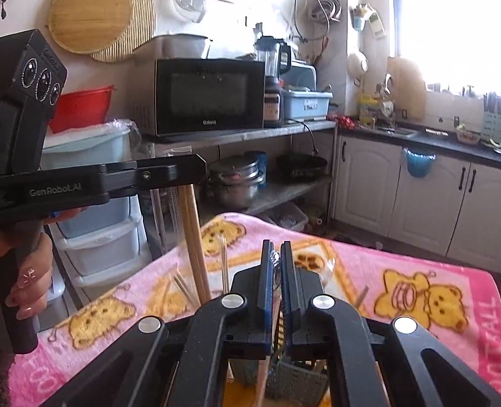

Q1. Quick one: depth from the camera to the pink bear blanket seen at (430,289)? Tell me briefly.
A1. Somewhere near 0.46 metres.

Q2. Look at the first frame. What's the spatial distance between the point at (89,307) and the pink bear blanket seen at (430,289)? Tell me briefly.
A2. They're about 0.72 metres apart.

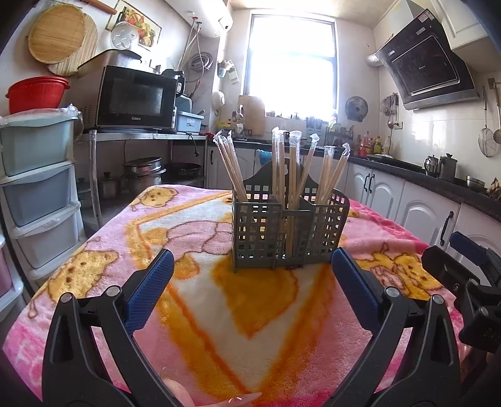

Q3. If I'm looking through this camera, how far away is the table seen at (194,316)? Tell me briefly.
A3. It's roughly 0.18 metres from the lens.

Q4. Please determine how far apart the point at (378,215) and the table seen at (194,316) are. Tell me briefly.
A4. It comes to 0.64 metres.

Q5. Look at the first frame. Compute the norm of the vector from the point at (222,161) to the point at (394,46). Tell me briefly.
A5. Roughly 1.63 metres.

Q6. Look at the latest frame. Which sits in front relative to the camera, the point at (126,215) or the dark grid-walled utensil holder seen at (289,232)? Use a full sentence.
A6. The dark grid-walled utensil holder seen at (289,232) is in front.

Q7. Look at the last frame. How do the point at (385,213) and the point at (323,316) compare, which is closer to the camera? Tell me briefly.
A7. Pretty sure it's the point at (323,316).

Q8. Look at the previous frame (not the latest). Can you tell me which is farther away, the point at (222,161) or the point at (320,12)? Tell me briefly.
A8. It's the point at (320,12).

